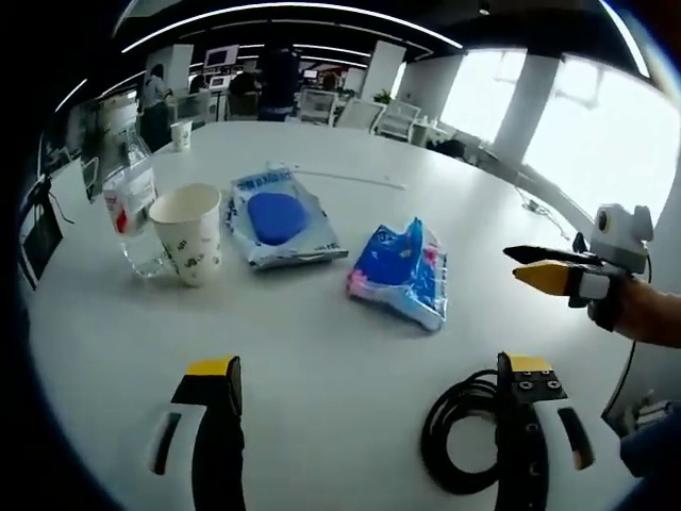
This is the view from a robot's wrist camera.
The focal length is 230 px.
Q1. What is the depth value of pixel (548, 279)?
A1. Approx. 5.3 in

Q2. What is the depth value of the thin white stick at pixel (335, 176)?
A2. Approx. 17.1 in

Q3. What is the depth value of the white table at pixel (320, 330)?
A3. Approx. 7.3 in

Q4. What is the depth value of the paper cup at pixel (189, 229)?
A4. Approx. 5.4 in

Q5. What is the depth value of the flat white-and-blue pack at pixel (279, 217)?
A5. Approx. 10.7 in

